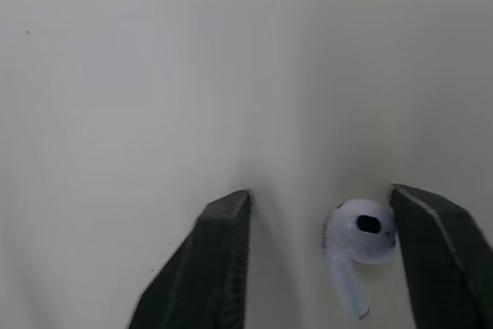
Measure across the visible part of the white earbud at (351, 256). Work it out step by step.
Real size: about 2.4 cm
Edges: (336, 293), (375, 201)
Size in pixels = sqrt((375 - 336)^2 + (293 - 201)^2) = 100 px
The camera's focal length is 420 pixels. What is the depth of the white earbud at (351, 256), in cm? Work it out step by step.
Depth = focal length * real size / size in pixels = 420 * 2.4 / 100 = 10.1 cm
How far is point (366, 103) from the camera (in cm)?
9.8
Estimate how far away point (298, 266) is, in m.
0.104
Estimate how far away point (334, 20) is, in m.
0.095
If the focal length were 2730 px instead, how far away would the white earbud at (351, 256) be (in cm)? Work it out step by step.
Depth = focal length * real size / size in pixels = 2730 * 2.4 / 100 = 65.5 cm
